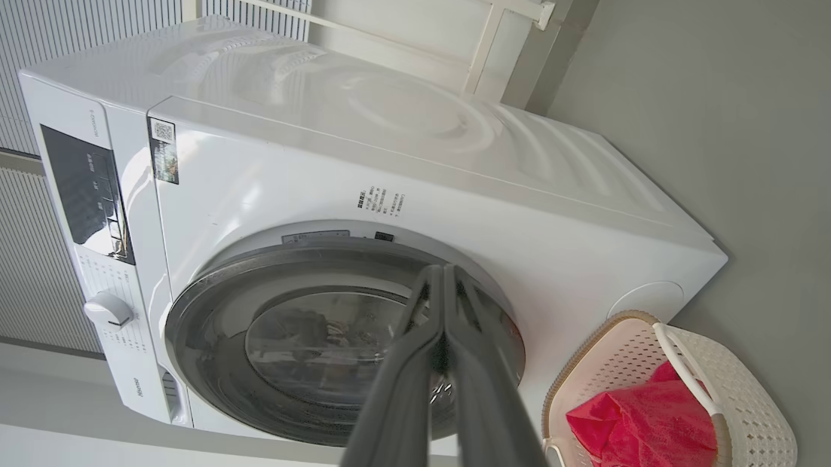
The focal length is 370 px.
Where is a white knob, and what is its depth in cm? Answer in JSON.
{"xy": [108, 311], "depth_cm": 44.5}
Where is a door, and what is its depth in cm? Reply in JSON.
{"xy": [206, 367], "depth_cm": 48.3}
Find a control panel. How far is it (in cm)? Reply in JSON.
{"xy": [85, 187], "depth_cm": 36.7}
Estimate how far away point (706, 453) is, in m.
0.339
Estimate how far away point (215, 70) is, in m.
0.441
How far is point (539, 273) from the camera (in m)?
0.447
